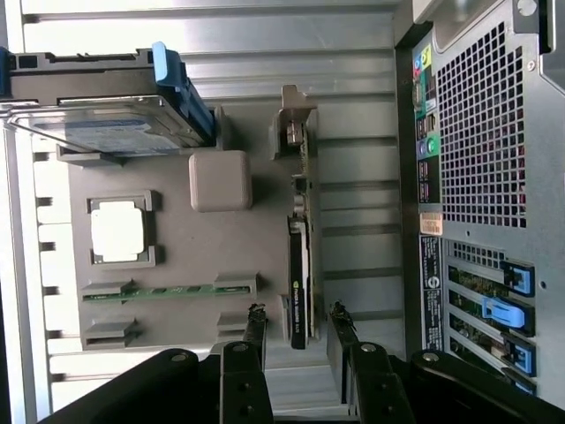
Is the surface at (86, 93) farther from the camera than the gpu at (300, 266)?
no
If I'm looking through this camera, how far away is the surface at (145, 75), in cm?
roughly 15.3 cm
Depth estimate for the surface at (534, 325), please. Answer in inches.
roughly 6.7 in
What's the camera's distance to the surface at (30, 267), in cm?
roughly 30.7 cm
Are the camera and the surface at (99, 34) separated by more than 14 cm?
yes
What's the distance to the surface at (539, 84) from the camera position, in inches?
roughly 6.3 in
